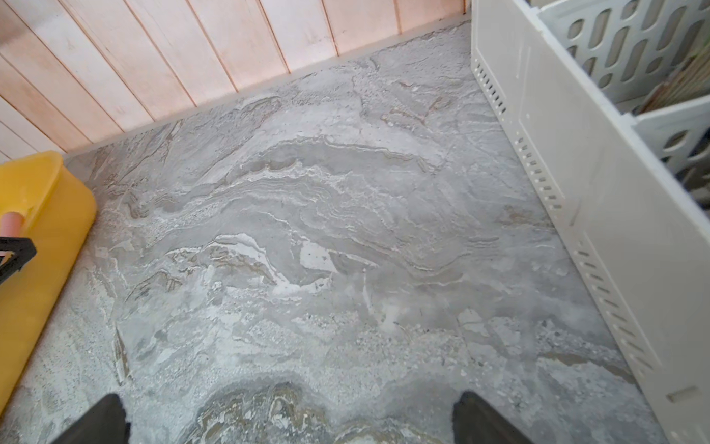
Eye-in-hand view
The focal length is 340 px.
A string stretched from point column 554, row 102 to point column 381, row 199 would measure 120 millimeters.
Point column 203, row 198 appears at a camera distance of 343 millimeters.
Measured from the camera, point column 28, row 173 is 372 millimeters away.
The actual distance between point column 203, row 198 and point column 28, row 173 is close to 262 millimeters.
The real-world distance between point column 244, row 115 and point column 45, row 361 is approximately 321 millimeters.
